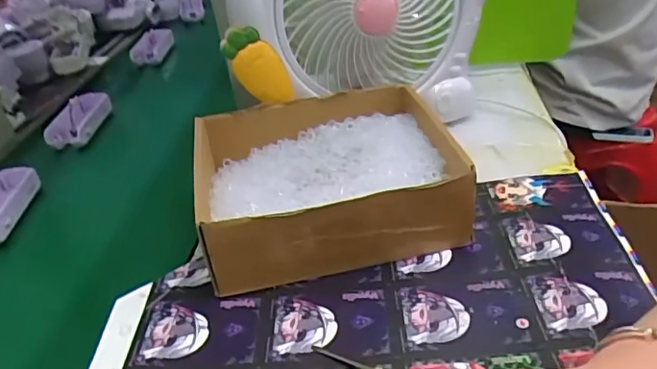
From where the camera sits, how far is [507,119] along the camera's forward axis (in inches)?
22.76

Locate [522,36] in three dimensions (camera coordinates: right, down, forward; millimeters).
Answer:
(267, -203, 746)

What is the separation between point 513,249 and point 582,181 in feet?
0.378

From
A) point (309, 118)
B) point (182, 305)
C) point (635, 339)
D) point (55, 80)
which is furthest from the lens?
point (55, 80)

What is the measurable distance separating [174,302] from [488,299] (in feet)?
0.761

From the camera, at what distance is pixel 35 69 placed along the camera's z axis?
31.11 inches

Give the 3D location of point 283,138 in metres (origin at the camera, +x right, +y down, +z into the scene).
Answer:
(-0.043, -0.044, 0.522)

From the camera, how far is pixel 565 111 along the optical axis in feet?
3.230

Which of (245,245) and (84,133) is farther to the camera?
(84,133)

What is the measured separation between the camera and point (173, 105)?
83.0cm

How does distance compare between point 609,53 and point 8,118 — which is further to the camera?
point 609,53

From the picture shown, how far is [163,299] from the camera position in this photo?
1.348 feet

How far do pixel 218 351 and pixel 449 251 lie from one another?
0.191 metres

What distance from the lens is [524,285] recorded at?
0.390 m

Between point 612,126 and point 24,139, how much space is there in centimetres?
97.4

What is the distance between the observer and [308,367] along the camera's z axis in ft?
1.164

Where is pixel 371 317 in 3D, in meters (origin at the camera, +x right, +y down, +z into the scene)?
(0.030, 0.095, 0.385)

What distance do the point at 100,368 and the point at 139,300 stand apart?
0.186ft

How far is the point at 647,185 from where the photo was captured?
1336 mm

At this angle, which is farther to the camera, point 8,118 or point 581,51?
point 581,51

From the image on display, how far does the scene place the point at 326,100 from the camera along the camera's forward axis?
1.690 feet

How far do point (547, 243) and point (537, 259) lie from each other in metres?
0.020

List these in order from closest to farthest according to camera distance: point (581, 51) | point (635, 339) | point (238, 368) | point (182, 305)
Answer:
point (635, 339) < point (238, 368) < point (182, 305) < point (581, 51)
